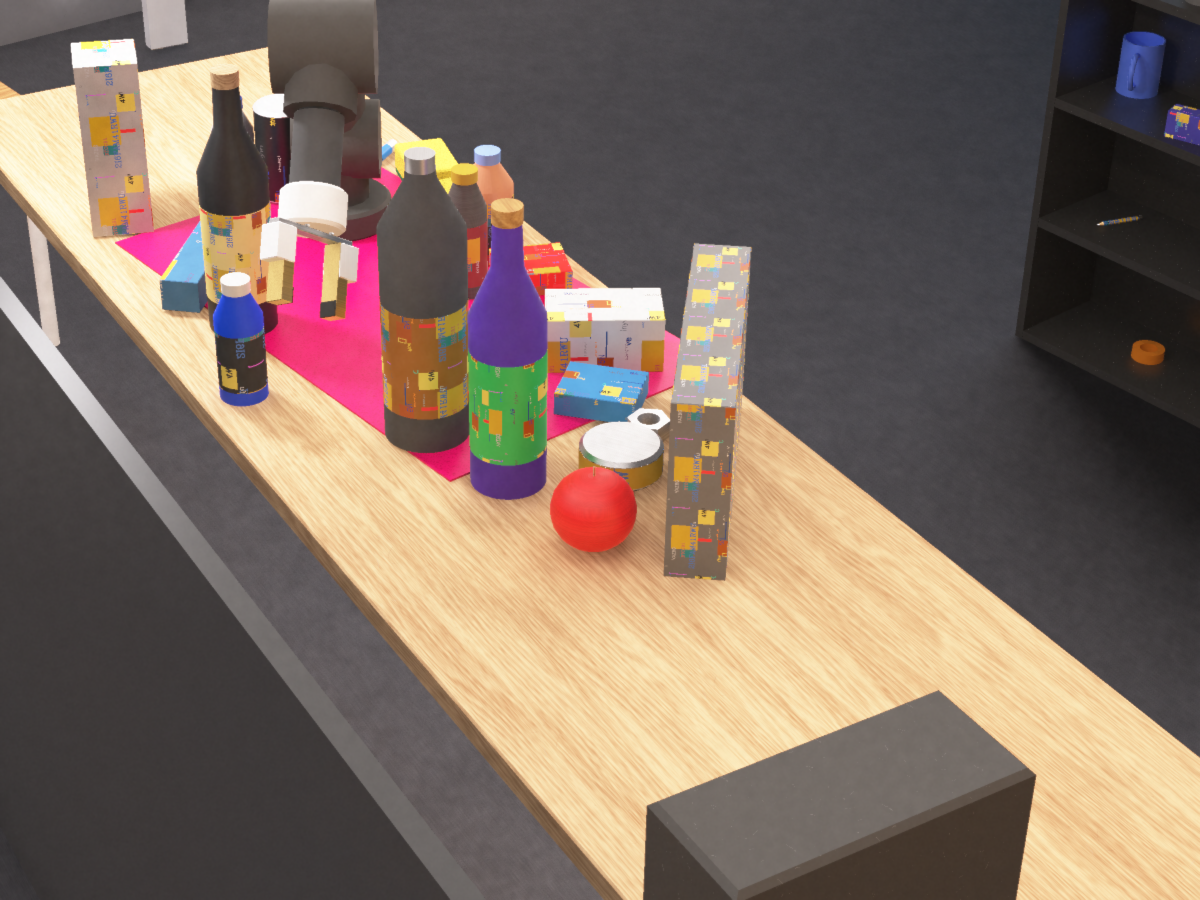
Depth of pixel (997, 884) from the viewer?
A: 1.2 feet B: 1.8 feet C: 4.0 feet D: 2.7 feet
C: 4.0 feet
How far away does the bottle at pixel (233, 198) sit from the point where this was shot?
A: 3.5 feet B: 1.6 feet C: 7.6 feet
C: 7.6 feet
Could you check if the box at pixel (112, 137) is closer to the camera than 18 feet?
A: Yes B: No
A: Yes
Tell me the distance from the viewpoint to pixel (199, 133).
A: 93.4 feet B: 20.2 feet C: 43.4 feet D: 9.4 feet
D: 9.4 feet
Am I right that pixel (323, 469) is closer to the camera than pixel (824, 881), or not?
A: Yes B: No
B: No
Please report the distance between the lens and pixel (567, 297).
A: 4.4 feet B: 13.6 feet C: 7.7 feet D: 23.8 feet
C: 7.7 feet
